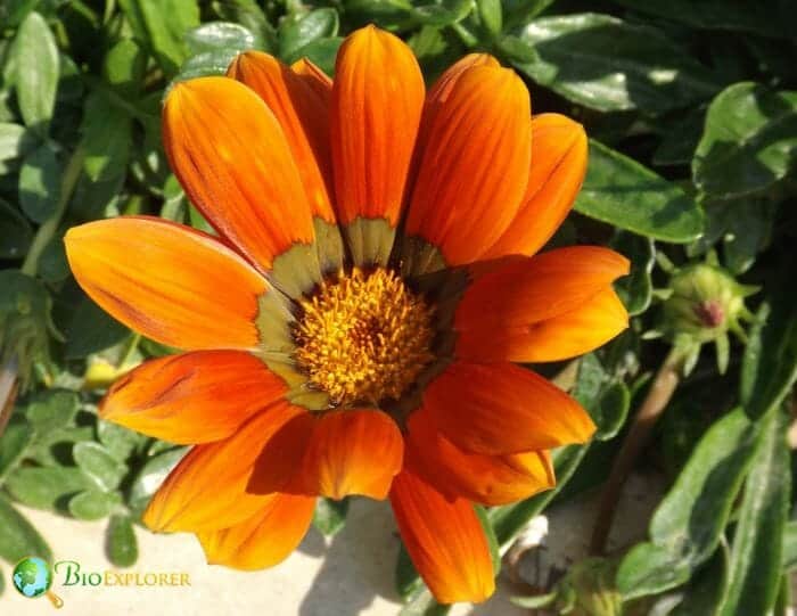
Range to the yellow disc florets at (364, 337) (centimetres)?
Around 23.9cm.
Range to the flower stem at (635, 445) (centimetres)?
Around 26.9cm.
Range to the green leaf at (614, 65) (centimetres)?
Around 26.4cm.
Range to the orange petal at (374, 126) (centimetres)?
Around 21.9cm.
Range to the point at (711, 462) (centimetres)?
Around 26.1cm.
